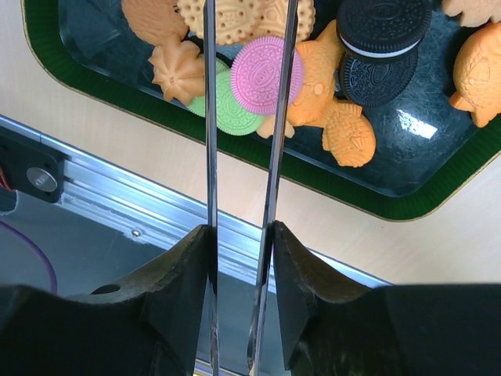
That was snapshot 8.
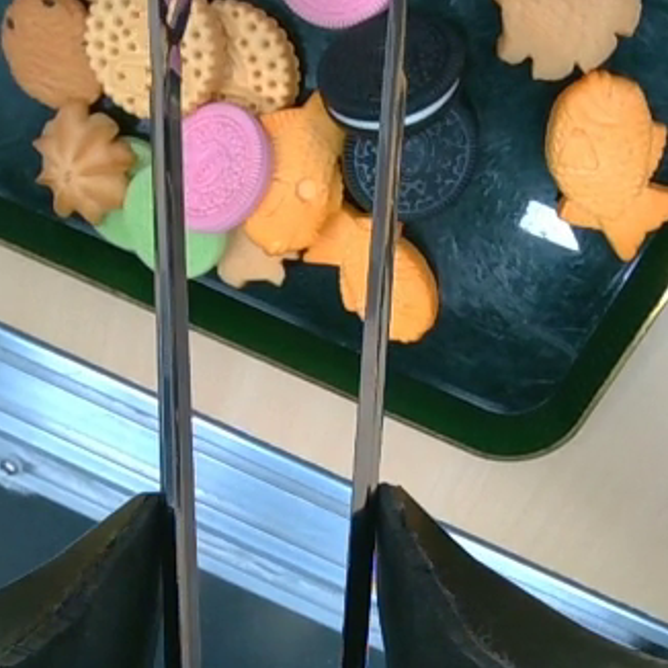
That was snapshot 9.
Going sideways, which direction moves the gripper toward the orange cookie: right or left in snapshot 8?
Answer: right
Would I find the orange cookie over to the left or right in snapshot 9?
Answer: left
